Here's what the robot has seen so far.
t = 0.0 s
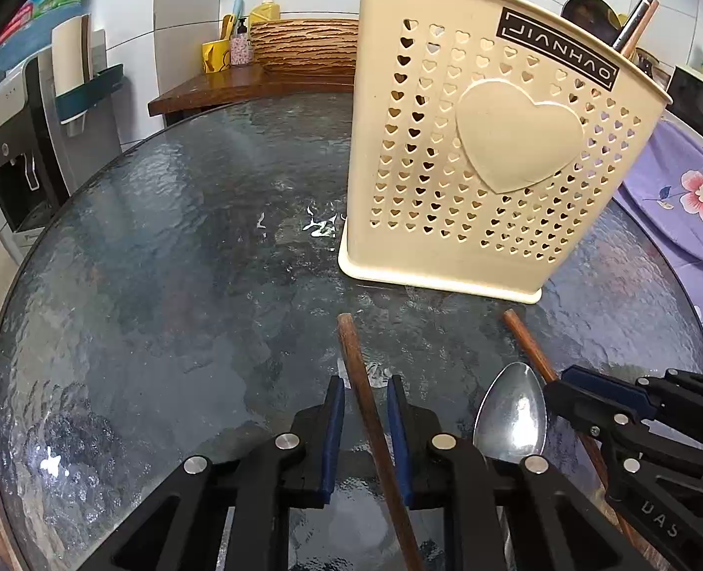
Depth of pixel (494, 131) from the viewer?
About 9.8 cm.
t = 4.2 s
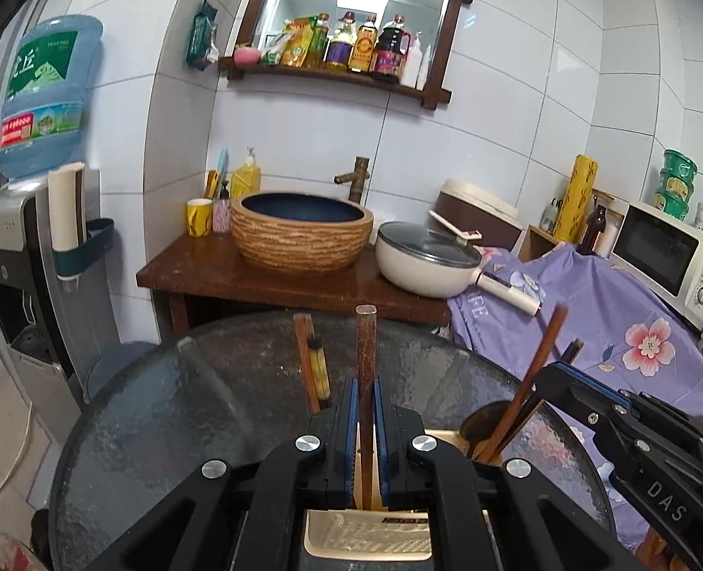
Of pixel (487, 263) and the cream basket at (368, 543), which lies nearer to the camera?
The cream basket at (368, 543).
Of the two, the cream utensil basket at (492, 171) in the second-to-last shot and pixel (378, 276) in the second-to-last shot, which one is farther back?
Pixel (378, 276) in the second-to-last shot.
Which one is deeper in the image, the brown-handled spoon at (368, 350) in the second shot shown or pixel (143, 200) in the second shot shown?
Pixel (143, 200) in the second shot shown.
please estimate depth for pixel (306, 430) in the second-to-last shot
About 8.6 cm.
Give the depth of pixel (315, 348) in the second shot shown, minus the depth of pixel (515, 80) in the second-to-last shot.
9.4 cm.
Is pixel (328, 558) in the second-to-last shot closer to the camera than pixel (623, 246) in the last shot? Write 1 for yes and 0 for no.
1
